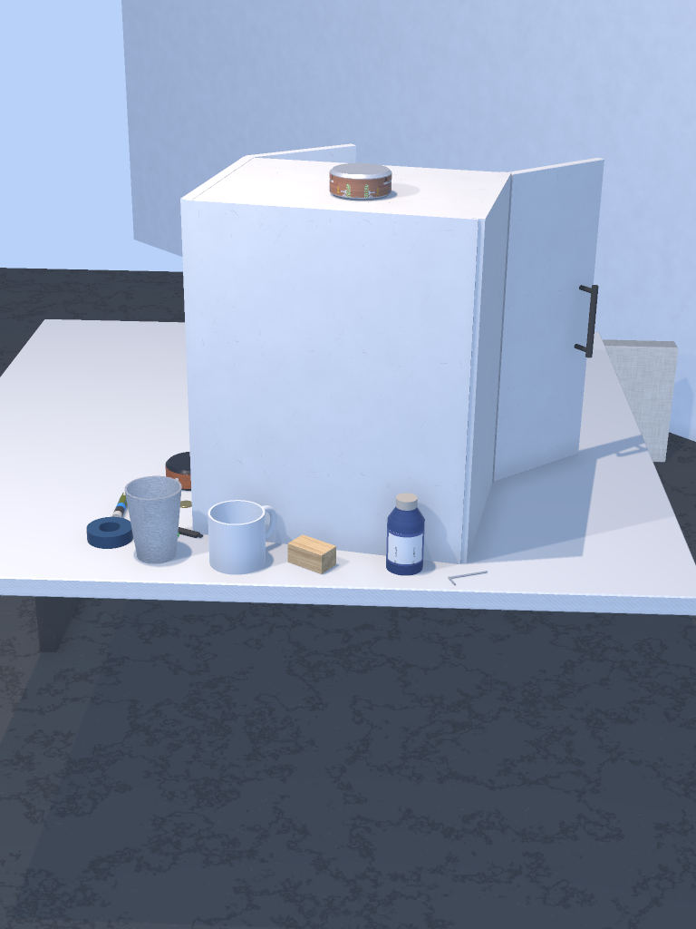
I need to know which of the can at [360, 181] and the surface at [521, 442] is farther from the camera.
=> It would be the surface at [521, 442].
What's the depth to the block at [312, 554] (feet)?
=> The depth is 6.3 feet.
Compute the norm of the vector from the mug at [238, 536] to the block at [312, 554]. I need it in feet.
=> It comes to 0.4 feet.
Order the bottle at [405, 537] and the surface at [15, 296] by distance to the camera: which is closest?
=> The bottle at [405, 537] is nearer the lens.
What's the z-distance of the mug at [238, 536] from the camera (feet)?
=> About 6.2 feet from the camera.
